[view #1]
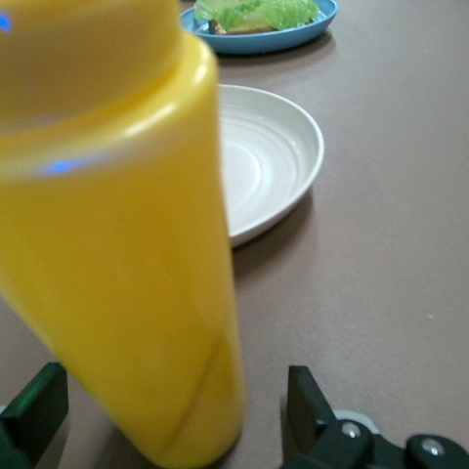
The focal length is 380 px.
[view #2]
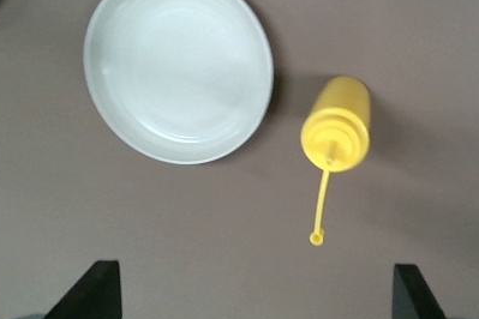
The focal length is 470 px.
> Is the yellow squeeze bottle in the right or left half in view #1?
Left.
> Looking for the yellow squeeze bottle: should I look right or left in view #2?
Right.
